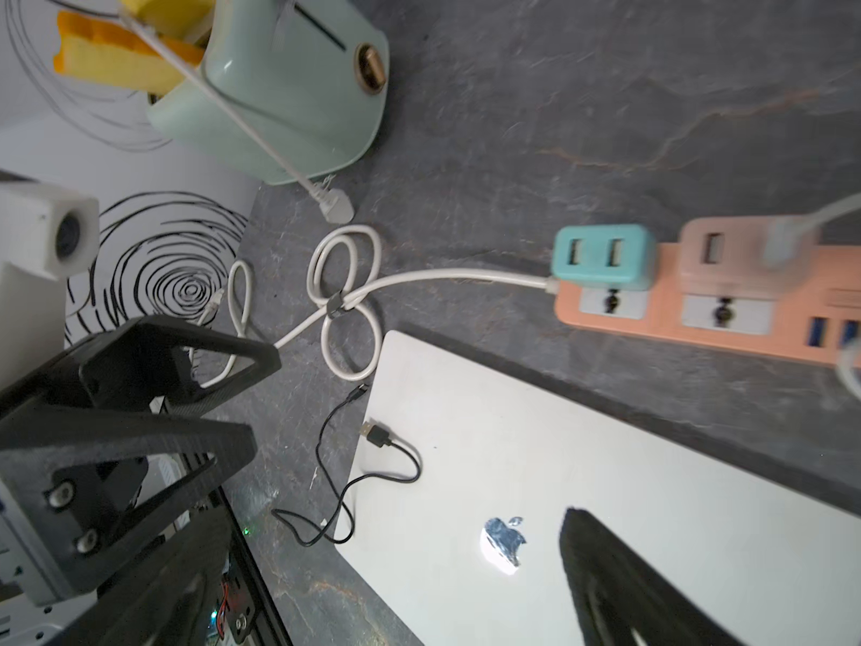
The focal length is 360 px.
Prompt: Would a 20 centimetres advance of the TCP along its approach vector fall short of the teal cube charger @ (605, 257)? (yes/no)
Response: no

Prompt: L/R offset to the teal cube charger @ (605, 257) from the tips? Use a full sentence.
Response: To line the gripper up with the teal cube charger @ (605, 257), it needs to move 10.0 centimetres to the right.

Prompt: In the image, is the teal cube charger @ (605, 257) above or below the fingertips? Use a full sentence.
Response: In the image, the teal cube charger @ (605, 257) is above the fingertips.

